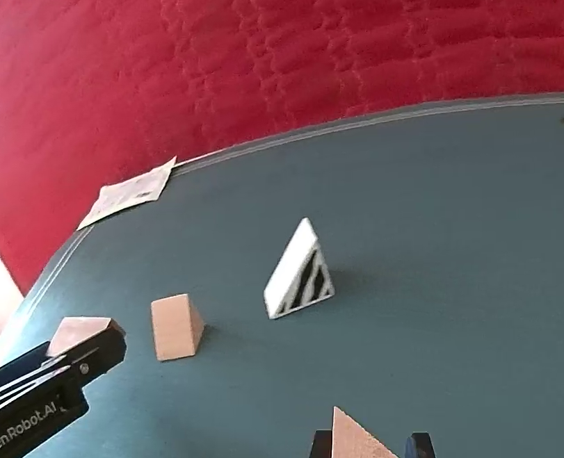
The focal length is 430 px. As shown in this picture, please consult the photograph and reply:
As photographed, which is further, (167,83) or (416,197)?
(167,83)

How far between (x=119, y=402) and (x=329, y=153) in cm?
31.6

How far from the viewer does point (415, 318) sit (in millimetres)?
219

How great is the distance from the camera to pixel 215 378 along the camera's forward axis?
0.769 feet

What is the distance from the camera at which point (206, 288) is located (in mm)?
316

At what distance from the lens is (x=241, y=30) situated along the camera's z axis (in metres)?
0.53

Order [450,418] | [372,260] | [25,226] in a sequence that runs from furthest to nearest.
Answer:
[25,226] → [372,260] → [450,418]

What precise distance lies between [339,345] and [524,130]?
0.31 meters

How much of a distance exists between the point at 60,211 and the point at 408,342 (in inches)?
28.29

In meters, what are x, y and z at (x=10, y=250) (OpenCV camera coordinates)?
(-0.605, 0.006, 0.824)

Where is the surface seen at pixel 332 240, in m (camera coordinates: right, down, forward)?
(0.036, 0.008, 0.309)

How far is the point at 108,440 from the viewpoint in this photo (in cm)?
22.3

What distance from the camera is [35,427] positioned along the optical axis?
0.13 meters

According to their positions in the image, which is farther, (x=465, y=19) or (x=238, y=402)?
(x=465, y=19)

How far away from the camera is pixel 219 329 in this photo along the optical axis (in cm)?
27.0

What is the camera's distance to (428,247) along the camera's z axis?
26.6 centimetres

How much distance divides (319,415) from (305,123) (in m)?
0.45

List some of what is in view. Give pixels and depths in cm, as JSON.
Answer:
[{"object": "tan wedge block", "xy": [174, 325], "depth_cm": 26.4}, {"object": "white wedge", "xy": [302, 272], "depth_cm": 24.6}]
